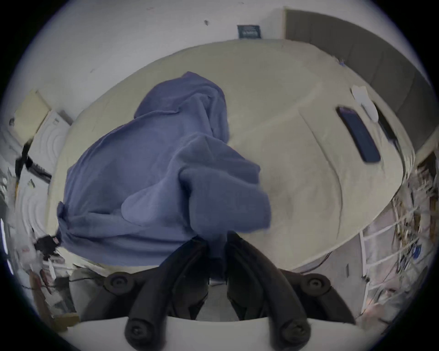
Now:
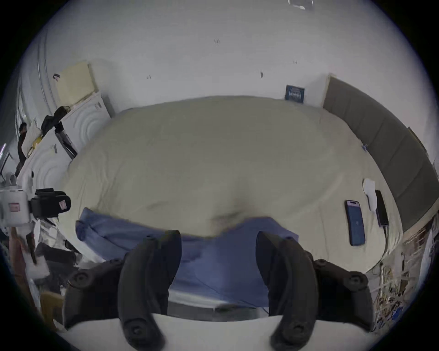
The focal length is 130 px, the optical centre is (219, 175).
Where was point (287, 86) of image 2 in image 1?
[238, 26]
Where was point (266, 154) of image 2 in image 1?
[212, 77]
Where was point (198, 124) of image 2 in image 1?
[140, 84]
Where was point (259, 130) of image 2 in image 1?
[204, 63]
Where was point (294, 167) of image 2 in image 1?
[252, 80]
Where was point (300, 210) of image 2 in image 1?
[272, 120]
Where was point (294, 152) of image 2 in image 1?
[250, 69]
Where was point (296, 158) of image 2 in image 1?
[254, 72]
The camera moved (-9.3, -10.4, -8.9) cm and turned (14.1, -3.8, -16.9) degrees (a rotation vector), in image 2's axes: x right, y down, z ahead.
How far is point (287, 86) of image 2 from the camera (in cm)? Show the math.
Same point in image 1: (238, 26)
Lens distortion: too large to triangulate
Depth by eye: about 82.7 cm
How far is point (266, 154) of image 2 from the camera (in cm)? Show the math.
Same point in image 1: (212, 77)
Lens distortion: too large to triangulate
Depth by eye: about 42.5 cm
